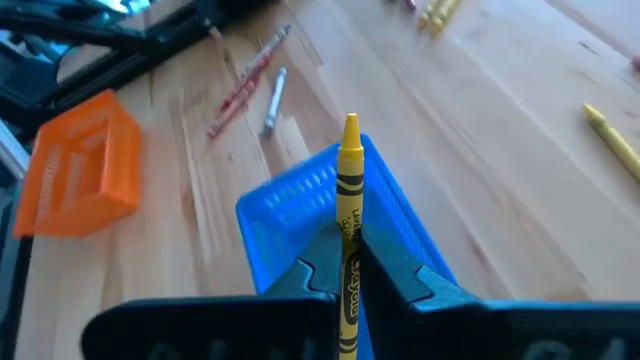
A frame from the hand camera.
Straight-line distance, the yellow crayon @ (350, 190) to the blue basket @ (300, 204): 18 centimeters.
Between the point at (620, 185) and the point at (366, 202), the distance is 18 centimeters.
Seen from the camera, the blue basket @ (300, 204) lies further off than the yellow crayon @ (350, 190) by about 17 centimeters.
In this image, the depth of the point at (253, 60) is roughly 41 centimeters.
